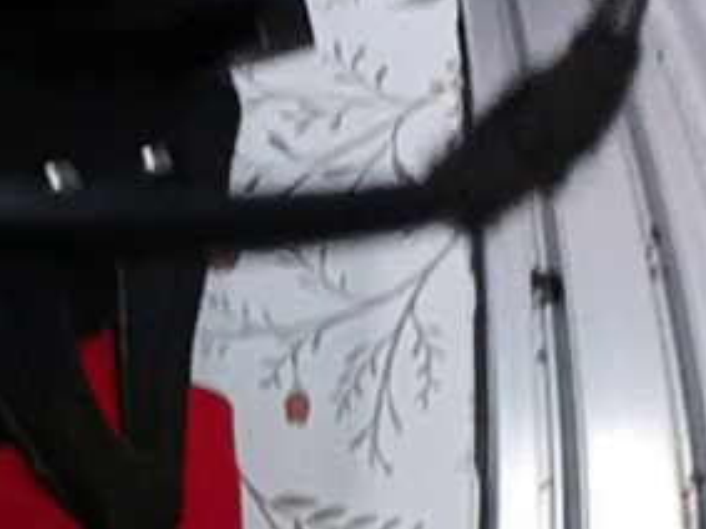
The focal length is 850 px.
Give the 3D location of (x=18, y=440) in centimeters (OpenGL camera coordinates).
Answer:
(-5.0, -2.7, -12.0)

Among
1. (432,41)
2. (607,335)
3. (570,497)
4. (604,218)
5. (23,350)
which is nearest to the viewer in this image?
(23,350)

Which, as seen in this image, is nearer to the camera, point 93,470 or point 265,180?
point 93,470

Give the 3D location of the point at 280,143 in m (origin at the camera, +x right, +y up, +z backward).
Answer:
(-0.019, 0.032, -0.227)

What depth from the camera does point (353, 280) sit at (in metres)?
0.196

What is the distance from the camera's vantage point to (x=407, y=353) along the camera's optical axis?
18.3 cm

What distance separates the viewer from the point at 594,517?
0.158 meters

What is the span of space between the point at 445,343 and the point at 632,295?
47 mm

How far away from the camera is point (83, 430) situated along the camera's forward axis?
120 mm

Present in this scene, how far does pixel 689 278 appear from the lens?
0.193m

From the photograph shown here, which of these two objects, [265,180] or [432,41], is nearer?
[265,180]

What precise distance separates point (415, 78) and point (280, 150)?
0.048 meters

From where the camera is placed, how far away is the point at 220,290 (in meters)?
0.196

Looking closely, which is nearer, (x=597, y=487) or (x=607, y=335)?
(x=597, y=487)

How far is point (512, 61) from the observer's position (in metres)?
0.248

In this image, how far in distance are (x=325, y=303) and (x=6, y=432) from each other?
0.284 ft

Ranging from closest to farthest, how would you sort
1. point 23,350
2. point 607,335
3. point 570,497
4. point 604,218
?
point 23,350, point 570,497, point 607,335, point 604,218

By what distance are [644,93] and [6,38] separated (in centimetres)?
18.6

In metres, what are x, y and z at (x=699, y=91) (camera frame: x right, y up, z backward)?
(0.103, 0.052, -0.235)

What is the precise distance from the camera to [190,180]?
5.33 inches

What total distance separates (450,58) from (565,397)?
115 millimetres

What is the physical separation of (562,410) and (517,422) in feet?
0.036

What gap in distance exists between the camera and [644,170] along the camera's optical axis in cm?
21.7
